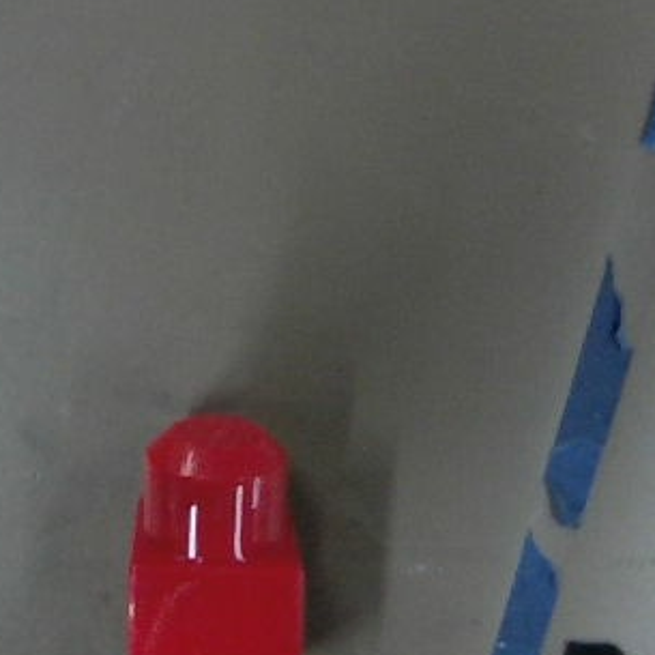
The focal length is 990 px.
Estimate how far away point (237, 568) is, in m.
0.175
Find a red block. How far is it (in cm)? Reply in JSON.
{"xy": [213, 555], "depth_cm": 17.6}
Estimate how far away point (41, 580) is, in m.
0.208
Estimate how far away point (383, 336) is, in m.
0.196
